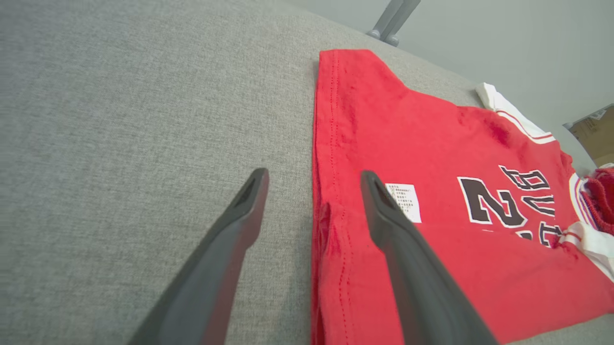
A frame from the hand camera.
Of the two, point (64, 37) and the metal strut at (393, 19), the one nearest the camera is point (64, 37).
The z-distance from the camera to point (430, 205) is 0.181 m.
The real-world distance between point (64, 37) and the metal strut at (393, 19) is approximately 0.598 m.
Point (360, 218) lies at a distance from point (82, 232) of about 0.146 m.
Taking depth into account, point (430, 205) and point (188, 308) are 0.178 m apart.
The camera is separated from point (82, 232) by 0.103 m.
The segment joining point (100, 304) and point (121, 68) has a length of 0.134 m.
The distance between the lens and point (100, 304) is 0.096 m.
